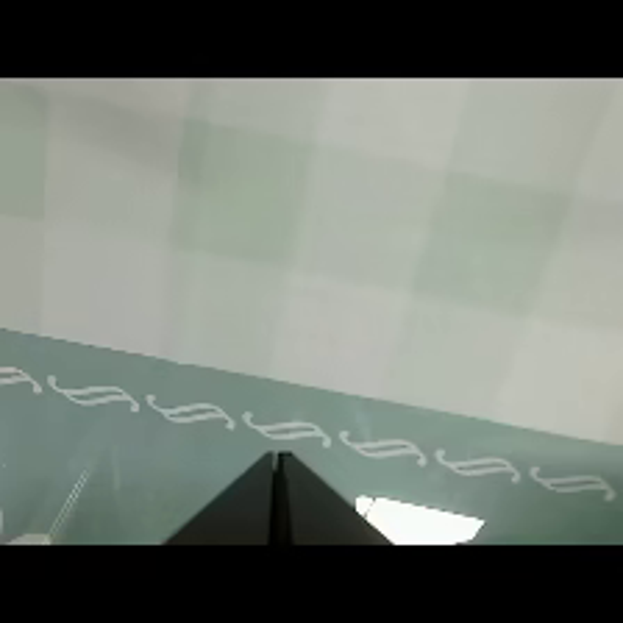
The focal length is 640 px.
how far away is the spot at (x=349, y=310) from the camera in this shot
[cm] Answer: I'd say 22.0 centimetres.
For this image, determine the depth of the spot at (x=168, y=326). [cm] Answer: 22.6 centimetres.
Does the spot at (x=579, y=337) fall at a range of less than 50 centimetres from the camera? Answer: Yes
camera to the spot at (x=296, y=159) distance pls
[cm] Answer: Close to 20.0 centimetres.
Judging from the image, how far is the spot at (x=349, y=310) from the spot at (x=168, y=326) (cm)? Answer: Close to 6.4 centimetres.
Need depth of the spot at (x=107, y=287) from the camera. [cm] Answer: 22.1 centimetres, roughly.
